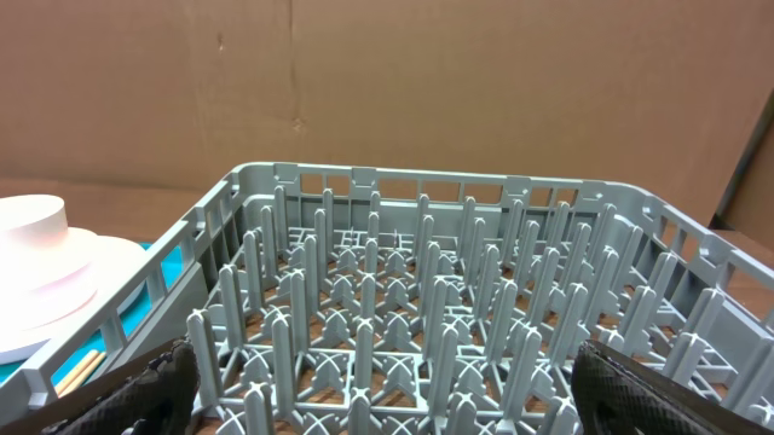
With respect to the gripper tips, the lateral displacement of the dish rack at pixel column 388, row 297 is 0.3 cm right.
Projected onto the approach axis, the distance from the fingertips to the dish rack at pixel column 388, row 297 comes to 23.9 cm.
